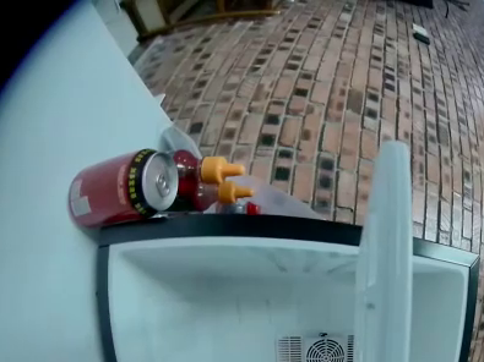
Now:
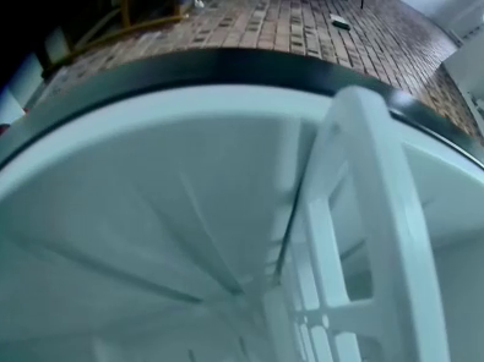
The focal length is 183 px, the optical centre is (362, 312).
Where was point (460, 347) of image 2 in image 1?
[415, 335]
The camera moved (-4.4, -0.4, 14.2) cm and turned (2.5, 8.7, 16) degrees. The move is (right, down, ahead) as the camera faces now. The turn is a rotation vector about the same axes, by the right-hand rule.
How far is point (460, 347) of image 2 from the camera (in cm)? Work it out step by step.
Match in image 1: (415, 335)
Lens distortion: too large to triangulate
Depth by eye: about 16.8 cm
